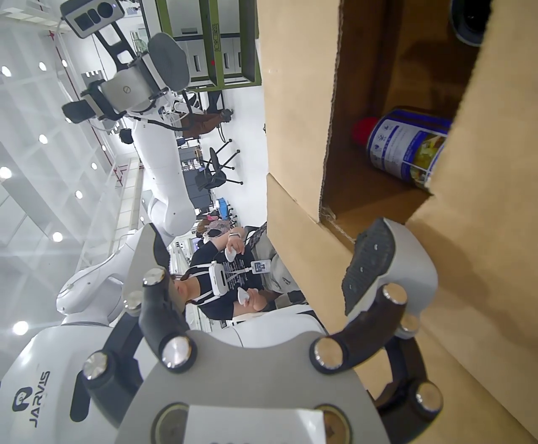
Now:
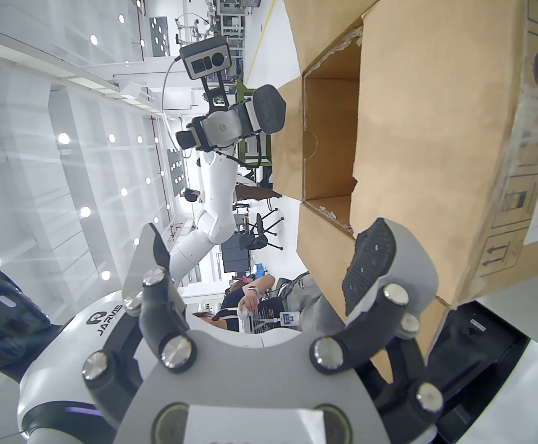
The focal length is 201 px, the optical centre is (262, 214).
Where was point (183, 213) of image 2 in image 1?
[125, 153]
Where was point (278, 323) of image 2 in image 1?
[250, 271]
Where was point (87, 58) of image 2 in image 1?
out of view
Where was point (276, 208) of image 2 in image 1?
[230, 139]
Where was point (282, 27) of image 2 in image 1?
out of view
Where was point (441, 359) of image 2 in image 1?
hidden
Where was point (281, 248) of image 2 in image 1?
[241, 182]
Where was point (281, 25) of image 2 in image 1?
out of view
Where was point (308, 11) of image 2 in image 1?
out of view
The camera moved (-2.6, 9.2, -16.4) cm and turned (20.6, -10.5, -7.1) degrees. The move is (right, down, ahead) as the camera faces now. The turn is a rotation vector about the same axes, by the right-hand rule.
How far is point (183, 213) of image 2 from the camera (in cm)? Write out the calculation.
In image 1: (125, 153)
Lens distortion: small
With the camera's turn undone = (125, 153) rotated by (-20.6, 10.5, 7.1) degrees = (182, 217)
Parallax in y = 217 - 213 = 4 px, too small to triangulate
Depth by eye ≈ 669.5 cm
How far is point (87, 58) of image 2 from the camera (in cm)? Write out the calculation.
In image 1: out of view, so can't triangulate
Depth by eye ≈ 395.5 cm
